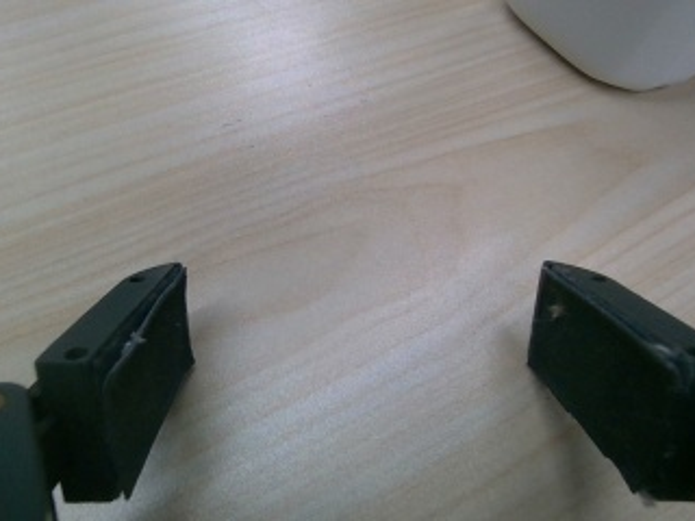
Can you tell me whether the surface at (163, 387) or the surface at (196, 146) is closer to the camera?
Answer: the surface at (163, 387)
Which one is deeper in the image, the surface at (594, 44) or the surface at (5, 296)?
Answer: the surface at (594, 44)
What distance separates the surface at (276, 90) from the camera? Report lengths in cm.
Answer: 14.4 centimeters
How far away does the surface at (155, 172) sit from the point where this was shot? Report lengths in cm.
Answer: 12.5 centimeters
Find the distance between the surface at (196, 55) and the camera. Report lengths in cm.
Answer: 15.0 centimeters
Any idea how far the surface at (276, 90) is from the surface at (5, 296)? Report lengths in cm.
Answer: 9.3 centimeters
